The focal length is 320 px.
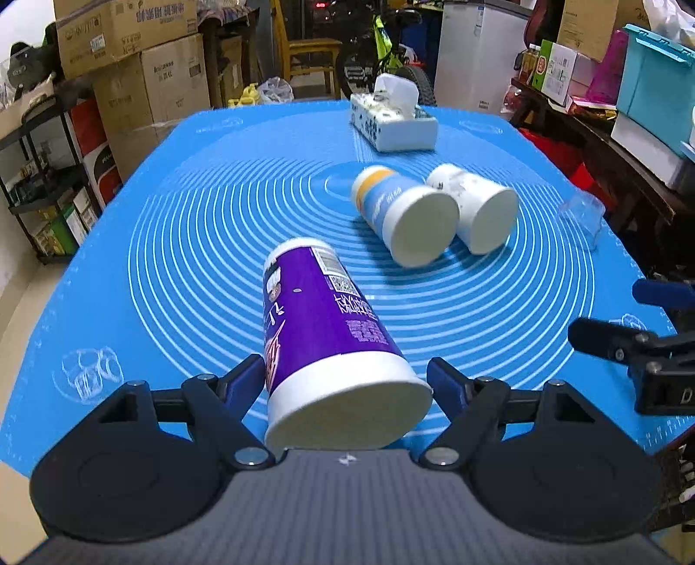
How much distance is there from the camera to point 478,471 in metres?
0.052

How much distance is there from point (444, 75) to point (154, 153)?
175.5cm

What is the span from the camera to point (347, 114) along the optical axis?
52.0 cm

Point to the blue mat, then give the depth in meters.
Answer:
[173, 243], 0.283 meters

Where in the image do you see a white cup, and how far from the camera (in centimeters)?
(478, 208), 24.3 centimeters

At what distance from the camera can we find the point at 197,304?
23.5cm

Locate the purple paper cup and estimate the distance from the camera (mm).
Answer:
[322, 330], 129 mm

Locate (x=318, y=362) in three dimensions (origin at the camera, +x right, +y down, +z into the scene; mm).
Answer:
(-11, 28, 115)

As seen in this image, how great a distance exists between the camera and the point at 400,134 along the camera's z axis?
0.397 m

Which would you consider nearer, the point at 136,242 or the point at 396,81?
the point at 136,242

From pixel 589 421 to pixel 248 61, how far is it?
6.828ft

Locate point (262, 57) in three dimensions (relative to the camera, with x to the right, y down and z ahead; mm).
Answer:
(-592, -1569, 1765)

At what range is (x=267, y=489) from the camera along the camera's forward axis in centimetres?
5.0

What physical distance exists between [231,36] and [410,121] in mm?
1441

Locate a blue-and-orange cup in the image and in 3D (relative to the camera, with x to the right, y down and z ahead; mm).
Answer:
[399,213], at (37, -52, 229)

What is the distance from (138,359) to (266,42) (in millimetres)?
2352

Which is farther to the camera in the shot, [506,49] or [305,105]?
[506,49]

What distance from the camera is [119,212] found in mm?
321

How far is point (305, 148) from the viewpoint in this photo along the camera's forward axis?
42.0cm

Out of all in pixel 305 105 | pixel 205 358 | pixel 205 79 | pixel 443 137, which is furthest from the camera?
pixel 205 79

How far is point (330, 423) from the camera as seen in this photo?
0.369ft
